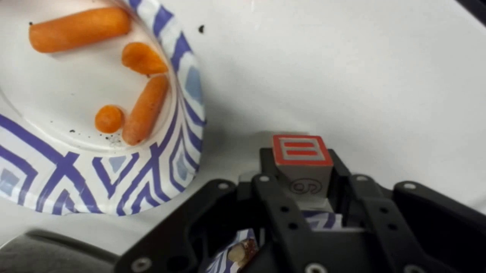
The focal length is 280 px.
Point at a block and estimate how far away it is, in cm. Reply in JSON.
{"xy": [304, 166], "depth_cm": 13.9}
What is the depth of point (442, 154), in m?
0.179
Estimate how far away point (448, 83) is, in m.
0.154
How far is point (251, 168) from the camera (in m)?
0.191
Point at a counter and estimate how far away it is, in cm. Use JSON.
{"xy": [341, 76], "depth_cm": 15.4}
